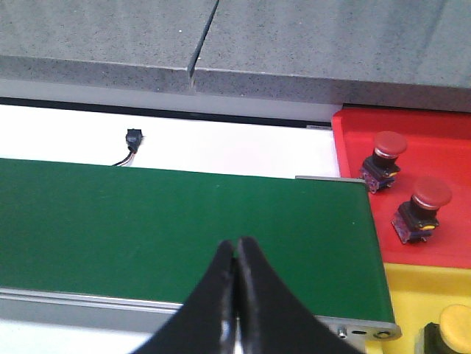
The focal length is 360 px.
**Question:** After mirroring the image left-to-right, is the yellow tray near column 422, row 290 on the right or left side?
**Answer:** left

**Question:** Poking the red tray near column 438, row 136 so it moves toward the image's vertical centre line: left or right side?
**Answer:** right

